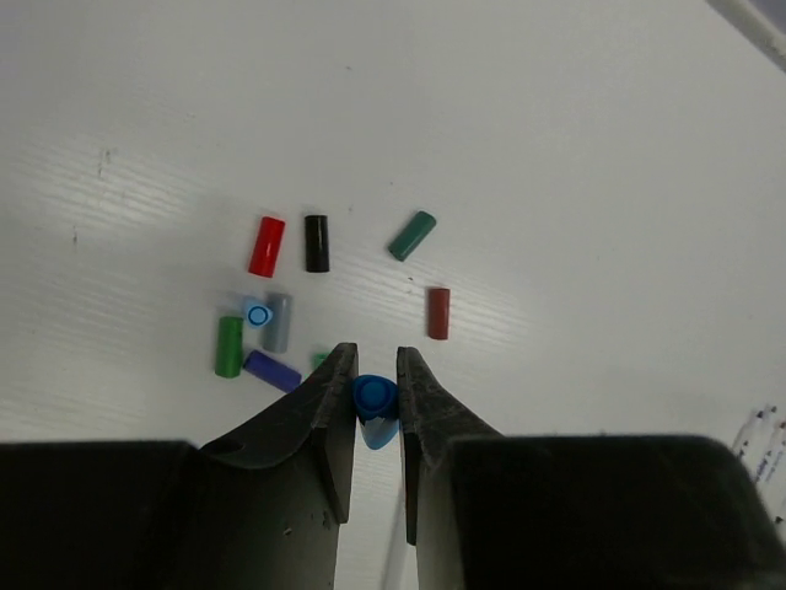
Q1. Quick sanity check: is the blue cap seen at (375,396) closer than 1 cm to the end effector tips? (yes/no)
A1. no

